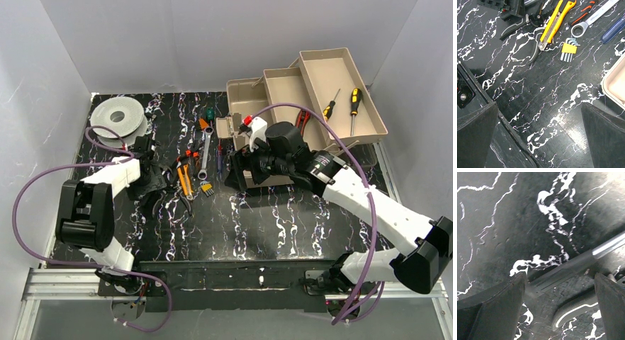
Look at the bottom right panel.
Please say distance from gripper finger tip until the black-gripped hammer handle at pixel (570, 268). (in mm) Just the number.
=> 19
